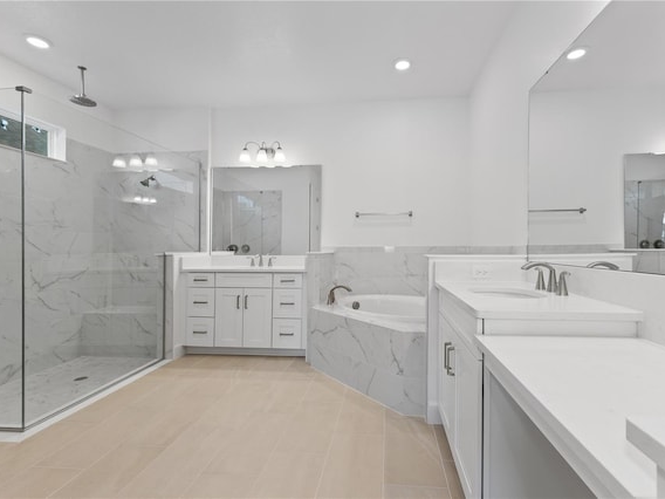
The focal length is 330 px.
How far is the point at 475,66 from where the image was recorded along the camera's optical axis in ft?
9.43

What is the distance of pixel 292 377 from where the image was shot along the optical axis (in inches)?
108

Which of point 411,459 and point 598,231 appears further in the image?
point 411,459

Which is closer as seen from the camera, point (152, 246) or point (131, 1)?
point (131, 1)

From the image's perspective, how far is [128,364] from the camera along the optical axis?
2.90 m

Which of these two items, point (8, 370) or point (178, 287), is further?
point (178, 287)

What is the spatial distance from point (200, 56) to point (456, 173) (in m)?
2.63

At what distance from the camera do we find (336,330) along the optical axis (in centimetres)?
266

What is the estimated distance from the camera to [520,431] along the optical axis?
3.38 ft

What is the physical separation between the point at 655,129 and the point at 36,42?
3908 mm

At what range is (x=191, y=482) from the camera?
4.98 ft

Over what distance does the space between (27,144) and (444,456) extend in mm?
3168

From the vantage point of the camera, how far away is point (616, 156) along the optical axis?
1.18 m

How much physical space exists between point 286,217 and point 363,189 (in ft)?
2.97

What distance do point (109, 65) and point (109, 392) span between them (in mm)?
2735

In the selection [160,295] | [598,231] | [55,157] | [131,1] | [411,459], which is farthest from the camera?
[160,295]

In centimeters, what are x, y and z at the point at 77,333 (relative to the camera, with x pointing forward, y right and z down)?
(280, -208, 69)

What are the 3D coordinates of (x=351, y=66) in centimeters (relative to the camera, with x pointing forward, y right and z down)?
(292, 18, -161)

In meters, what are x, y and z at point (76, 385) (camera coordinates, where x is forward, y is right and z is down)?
(2.47, -1.85, 0.99)

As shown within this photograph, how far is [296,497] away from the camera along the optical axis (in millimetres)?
1414

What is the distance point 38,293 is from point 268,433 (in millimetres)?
1937

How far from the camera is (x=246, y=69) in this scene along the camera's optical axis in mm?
3024

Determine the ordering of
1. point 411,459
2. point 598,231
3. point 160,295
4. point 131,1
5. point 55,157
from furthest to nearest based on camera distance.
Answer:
1. point 160,295
2. point 55,157
3. point 131,1
4. point 411,459
5. point 598,231
